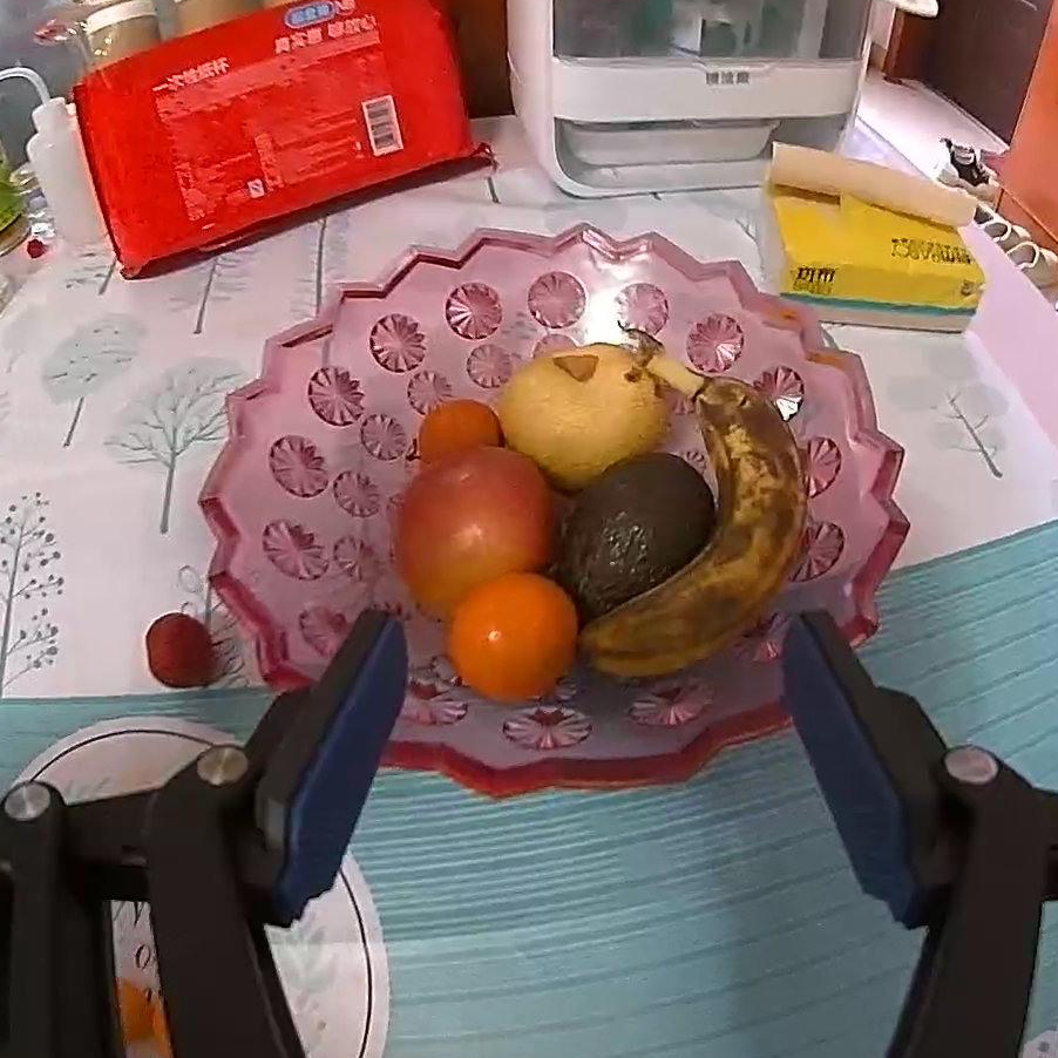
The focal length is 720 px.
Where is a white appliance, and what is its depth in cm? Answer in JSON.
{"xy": [685, 25], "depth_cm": 42.0}
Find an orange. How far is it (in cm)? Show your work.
Pixel: (516, 629)
Endpoints: (470, 592), (558, 680)
Span in pixels = sqrt((558 - 470)^2 + (680 - 592)^2) = 124 px
Physical span ≈ 4.2 cm
Depth = focal length * physical span / span in pixels = 720 * 4.2 / 124 = 24.4 cm
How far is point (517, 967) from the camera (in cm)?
20.2
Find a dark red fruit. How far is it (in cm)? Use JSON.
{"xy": [177, 639], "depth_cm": 25.1}
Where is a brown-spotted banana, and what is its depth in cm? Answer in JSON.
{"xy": [718, 597], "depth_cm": 24.0}
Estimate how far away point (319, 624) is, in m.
0.239
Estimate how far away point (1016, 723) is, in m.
0.260
